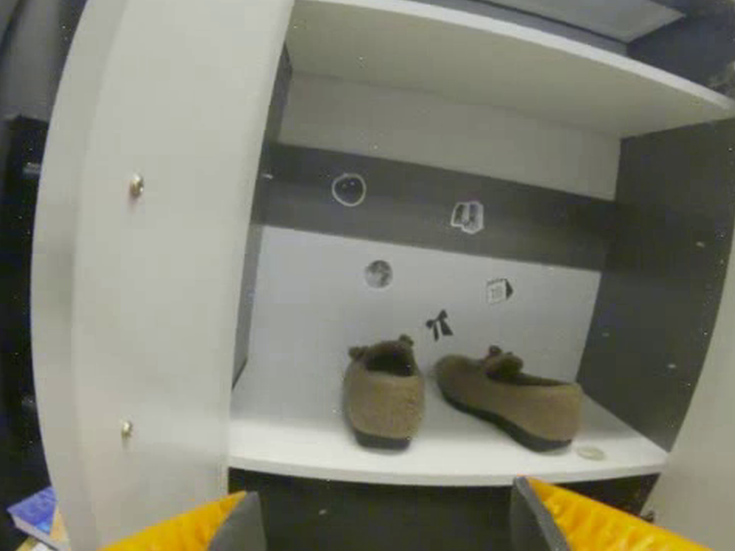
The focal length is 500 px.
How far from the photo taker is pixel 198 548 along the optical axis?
0.358ft

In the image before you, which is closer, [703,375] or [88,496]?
[88,496]

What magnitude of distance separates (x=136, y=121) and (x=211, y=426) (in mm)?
269

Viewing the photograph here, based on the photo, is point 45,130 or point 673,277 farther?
point 45,130

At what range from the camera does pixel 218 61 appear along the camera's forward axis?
0.709ft

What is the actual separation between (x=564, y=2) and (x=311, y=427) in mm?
714

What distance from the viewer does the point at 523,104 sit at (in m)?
0.601

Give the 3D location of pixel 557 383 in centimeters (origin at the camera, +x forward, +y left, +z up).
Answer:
(52.5, -21.7, -14.2)

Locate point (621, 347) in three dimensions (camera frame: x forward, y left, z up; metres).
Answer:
(0.622, -0.354, -0.119)

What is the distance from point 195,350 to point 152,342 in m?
0.082

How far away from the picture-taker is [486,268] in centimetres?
69.4

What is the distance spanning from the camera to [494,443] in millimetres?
508

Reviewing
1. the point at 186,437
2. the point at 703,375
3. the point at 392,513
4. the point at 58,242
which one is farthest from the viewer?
the point at 392,513

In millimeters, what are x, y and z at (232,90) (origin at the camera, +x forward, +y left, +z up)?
(257, 77, 119)

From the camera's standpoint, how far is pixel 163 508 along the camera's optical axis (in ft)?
0.713

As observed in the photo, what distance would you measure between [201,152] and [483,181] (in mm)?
514

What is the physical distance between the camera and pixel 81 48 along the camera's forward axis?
110 millimetres

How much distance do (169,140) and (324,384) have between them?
1.641 ft

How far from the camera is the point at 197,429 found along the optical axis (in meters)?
0.294

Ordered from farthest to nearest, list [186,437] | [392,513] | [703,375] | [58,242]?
[392,513] → [703,375] → [186,437] → [58,242]

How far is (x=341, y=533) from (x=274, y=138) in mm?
577

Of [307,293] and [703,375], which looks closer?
[703,375]

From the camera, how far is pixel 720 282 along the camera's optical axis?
0.441 metres
